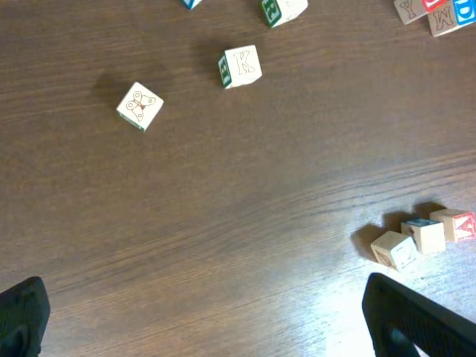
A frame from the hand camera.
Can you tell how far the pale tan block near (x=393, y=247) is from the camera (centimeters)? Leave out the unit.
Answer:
34.5
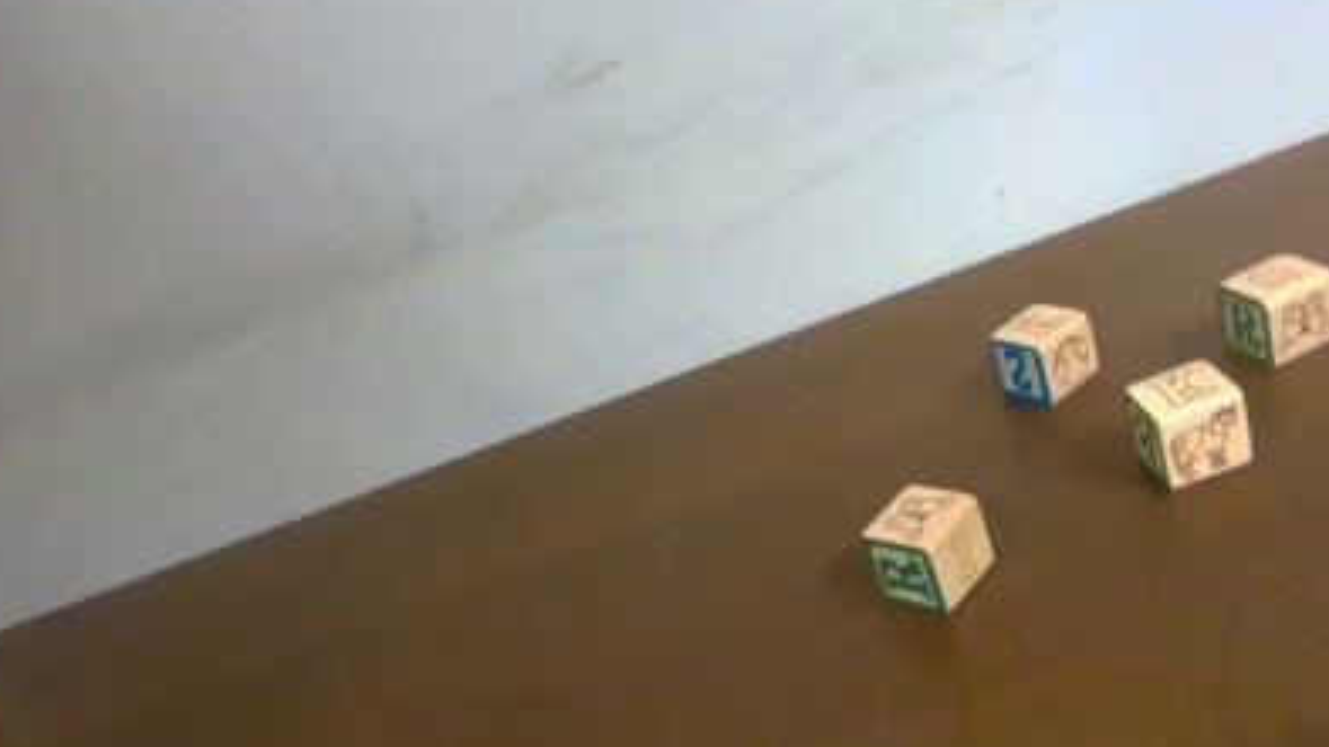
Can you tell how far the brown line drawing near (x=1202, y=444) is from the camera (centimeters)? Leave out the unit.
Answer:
38.1
